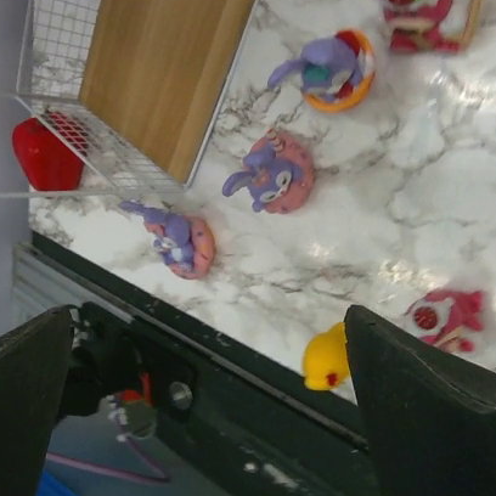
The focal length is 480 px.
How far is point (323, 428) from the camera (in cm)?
39.9
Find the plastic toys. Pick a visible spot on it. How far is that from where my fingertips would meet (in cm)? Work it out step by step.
Where the fingertips would meet: pixel (206, 319), depth: about 14.9 cm
Plastic toys: pixel (277, 173), depth: about 34.2 cm
Ahead = object depth - fingertip depth = 34.2 - 14.9 = 19.3 cm
Right of the fingertips: about 4.3 cm
Down from the fingertips: about -7.9 cm
Straight-line distance = sqrt(ahead^2 + right^2 + down^2) = sqrt(19.3^2 + 4.3^2 + (-7.9)^2) = 21.3 cm
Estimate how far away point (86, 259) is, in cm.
59.6
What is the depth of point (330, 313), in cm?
37.8
